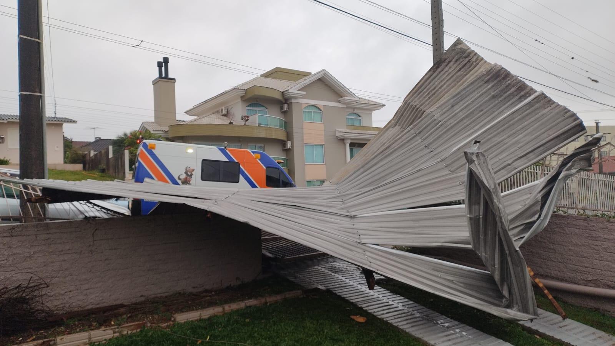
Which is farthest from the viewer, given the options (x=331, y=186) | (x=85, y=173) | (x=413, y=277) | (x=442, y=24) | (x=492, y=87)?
(x=85, y=173)

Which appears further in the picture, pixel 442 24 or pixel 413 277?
pixel 442 24

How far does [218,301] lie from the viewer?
6.38 metres

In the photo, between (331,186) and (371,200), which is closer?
(371,200)

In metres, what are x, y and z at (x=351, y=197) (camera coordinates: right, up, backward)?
(0.64, -0.36, -6.05)

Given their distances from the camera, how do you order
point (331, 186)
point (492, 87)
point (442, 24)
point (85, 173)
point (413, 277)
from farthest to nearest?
point (85, 173), point (442, 24), point (331, 186), point (492, 87), point (413, 277)

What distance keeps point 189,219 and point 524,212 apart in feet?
16.5

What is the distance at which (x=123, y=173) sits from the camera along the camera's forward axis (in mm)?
22812

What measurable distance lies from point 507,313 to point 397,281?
4.01m

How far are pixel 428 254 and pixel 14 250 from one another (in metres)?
7.83

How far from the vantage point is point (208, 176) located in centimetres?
1041

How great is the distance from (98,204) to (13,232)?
3813 millimetres

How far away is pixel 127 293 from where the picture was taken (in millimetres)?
6168

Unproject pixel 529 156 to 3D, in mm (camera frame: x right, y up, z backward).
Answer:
(2684, 202, -4965)

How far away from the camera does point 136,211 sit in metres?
8.85

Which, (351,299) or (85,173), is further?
(85,173)

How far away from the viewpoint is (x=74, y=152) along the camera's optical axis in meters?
31.1

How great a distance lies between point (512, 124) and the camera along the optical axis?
518 cm

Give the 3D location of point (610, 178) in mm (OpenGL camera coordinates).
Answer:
(6162, -113, -8359)

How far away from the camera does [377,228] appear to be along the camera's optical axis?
16.8ft

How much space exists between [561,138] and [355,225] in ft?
8.71

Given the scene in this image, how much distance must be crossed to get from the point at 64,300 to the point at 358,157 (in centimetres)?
510

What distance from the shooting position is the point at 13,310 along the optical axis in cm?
509
